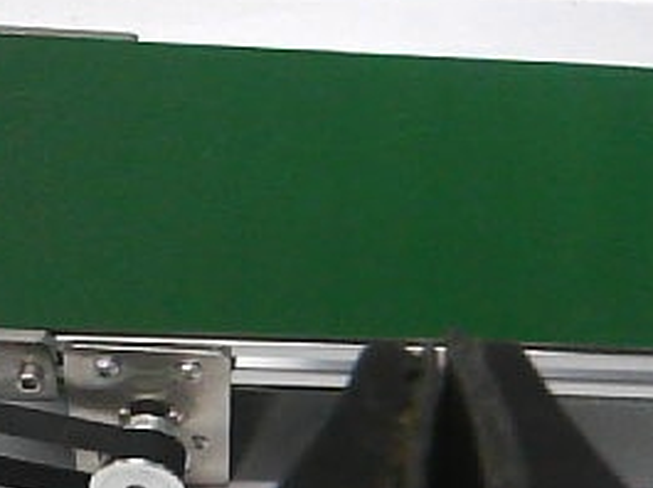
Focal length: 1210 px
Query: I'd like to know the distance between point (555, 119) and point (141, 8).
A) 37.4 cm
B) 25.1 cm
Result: B) 25.1 cm
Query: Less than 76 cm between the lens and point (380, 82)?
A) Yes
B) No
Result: A) Yes
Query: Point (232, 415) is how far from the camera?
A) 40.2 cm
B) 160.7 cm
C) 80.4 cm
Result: A) 40.2 cm
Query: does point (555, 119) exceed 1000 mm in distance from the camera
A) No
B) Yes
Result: A) No
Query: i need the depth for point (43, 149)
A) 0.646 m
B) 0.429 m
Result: B) 0.429 m
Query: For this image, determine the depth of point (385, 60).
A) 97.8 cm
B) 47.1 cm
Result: B) 47.1 cm
